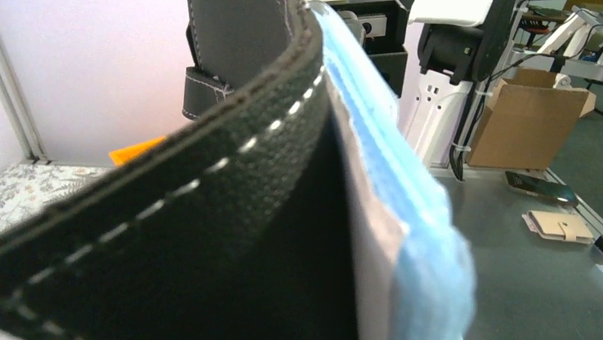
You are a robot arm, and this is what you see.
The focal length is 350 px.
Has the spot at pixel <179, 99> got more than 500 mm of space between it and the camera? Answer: Yep
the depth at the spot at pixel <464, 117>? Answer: 824 mm
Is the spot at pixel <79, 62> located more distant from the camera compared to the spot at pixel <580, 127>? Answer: Nope
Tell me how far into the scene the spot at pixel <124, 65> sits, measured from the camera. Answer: 753 mm
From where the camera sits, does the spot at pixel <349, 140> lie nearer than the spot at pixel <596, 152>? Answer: Yep
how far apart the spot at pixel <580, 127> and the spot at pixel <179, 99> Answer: 3705 mm
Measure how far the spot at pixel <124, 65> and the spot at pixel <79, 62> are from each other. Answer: 88 mm
